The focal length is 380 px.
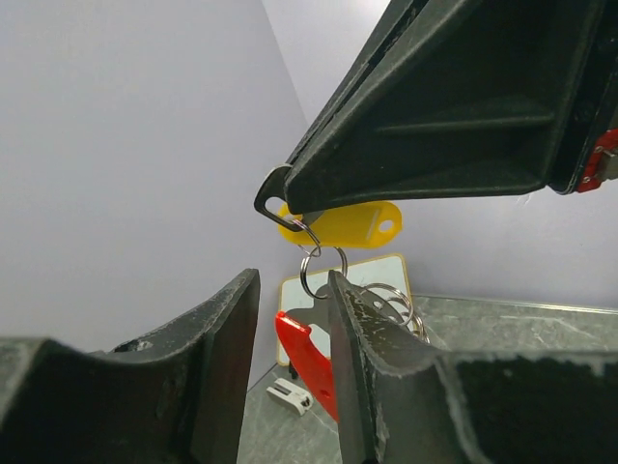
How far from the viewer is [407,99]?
0.336 ft

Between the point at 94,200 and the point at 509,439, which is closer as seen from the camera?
the point at 509,439

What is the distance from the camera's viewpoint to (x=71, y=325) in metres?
0.602

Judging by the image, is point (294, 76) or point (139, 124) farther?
point (294, 76)

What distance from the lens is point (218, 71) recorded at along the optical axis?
775 millimetres

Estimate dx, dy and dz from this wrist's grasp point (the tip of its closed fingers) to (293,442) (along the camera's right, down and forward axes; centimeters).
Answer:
(-2.6, 32.7, 47.7)

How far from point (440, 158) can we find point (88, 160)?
0.652 m

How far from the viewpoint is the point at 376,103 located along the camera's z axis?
0.102 m

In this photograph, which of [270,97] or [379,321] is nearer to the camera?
[379,321]

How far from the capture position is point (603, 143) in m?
0.099

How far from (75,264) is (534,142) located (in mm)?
670

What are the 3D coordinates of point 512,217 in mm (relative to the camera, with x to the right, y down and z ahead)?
(390, -32, 716)

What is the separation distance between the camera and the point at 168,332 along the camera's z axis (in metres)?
0.086

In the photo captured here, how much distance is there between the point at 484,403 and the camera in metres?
0.031

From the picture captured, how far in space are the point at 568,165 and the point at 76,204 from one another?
0.674 meters

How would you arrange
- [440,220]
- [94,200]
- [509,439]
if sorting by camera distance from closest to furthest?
[509,439], [94,200], [440,220]

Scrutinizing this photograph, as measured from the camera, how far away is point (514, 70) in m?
0.101

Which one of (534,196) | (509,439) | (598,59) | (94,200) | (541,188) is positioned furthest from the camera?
(534,196)

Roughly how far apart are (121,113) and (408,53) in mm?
680

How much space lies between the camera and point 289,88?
35.45 inches

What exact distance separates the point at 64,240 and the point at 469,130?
655mm

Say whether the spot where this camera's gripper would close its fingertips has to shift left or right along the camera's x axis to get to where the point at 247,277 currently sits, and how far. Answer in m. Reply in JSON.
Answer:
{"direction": "left", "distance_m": 0.022}

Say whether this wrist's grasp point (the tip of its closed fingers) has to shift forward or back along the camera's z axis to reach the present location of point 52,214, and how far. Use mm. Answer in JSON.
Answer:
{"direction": "forward", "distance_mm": 437}

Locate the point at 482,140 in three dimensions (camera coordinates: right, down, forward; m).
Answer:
(0.053, -0.029, 0.114)

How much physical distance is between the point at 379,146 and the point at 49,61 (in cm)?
67.5

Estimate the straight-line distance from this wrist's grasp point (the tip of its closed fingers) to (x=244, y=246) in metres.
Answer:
0.689

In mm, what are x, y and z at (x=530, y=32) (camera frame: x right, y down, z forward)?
(57, -51, 95)
